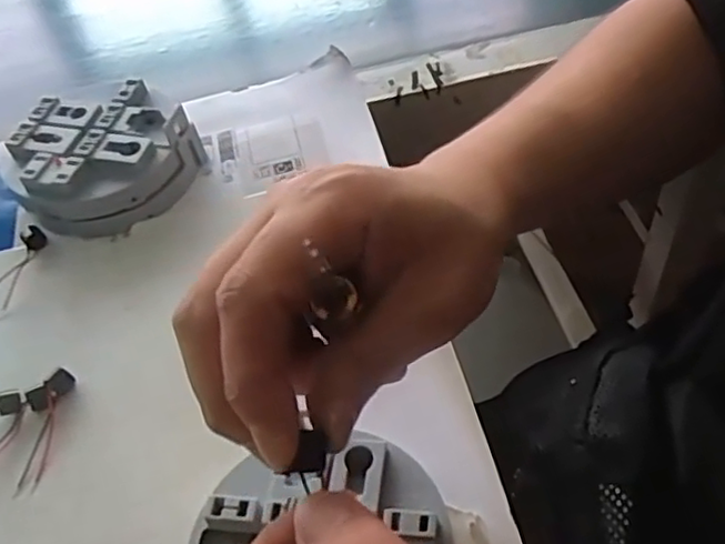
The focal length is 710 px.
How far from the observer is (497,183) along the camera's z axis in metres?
0.26

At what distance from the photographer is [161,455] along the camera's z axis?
32.9 cm

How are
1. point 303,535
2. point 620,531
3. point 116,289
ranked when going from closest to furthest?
1. point 303,535
2. point 620,531
3. point 116,289

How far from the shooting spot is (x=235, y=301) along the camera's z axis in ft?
0.63

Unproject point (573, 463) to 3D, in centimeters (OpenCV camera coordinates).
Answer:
(11.1, 10.1, 36.6)

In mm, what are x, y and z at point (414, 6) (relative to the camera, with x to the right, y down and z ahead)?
(84, -425, 1129)

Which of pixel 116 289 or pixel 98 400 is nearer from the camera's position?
pixel 98 400

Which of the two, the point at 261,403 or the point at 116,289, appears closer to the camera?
the point at 261,403

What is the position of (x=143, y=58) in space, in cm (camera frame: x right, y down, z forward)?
(-30.1, -29.5, 100.0)

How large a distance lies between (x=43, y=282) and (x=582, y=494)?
1.004 ft

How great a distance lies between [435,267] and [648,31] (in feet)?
0.69

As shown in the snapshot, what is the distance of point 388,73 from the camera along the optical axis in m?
0.49

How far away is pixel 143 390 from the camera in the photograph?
0.35m

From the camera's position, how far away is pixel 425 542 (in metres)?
0.27

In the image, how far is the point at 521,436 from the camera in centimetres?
40.7

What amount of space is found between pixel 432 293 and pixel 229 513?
0.430ft

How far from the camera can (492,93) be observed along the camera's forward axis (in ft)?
1.59

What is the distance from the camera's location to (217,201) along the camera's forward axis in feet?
1.39

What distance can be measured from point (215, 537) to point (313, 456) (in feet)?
0.38

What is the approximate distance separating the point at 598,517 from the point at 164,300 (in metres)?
0.25

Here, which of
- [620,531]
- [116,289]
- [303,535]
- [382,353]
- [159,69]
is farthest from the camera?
[159,69]

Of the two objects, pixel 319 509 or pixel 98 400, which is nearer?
pixel 319 509

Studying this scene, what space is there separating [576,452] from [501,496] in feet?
0.30
